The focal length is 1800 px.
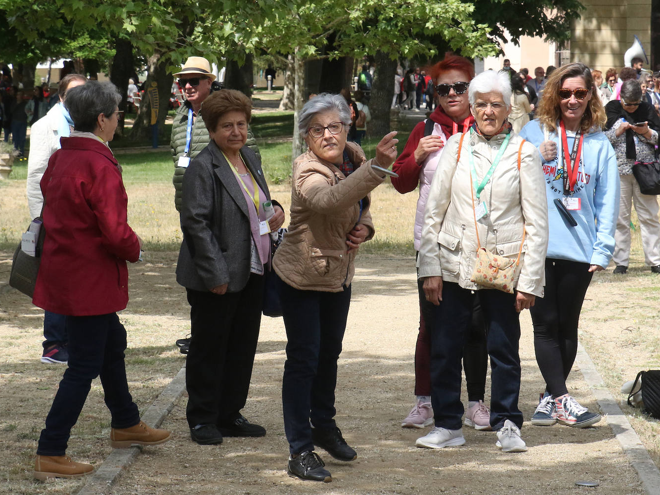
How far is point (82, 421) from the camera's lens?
10687mm

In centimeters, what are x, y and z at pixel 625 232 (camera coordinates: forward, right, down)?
(2090, 344, -18)

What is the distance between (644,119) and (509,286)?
11.0 m

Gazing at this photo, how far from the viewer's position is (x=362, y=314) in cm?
1755

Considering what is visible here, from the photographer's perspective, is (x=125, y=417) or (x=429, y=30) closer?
(x=125, y=417)

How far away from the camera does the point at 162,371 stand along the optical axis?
1310 cm

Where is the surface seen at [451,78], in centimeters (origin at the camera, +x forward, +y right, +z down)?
(996, 67, -93)

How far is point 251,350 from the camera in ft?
33.6

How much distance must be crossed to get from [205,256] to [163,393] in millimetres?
2508

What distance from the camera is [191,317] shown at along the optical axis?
9819 millimetres

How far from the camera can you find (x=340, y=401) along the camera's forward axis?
11.8 metres

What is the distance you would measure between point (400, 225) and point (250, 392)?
56.9 ft

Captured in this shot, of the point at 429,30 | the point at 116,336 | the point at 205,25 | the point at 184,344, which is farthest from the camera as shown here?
the point at 429,30

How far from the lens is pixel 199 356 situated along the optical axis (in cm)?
981

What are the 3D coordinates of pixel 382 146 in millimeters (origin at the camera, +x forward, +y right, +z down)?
(8092, 238, -454)

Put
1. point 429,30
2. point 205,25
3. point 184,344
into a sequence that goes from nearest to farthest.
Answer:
point 184,344, point 205,25, point 429,30

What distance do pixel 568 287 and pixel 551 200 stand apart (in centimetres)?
52

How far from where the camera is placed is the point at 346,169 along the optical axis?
9.04 meters

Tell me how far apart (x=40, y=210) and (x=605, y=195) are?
4730mm

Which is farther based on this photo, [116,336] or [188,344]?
[188,344]

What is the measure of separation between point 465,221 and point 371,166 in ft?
4.87

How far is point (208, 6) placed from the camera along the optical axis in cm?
1749
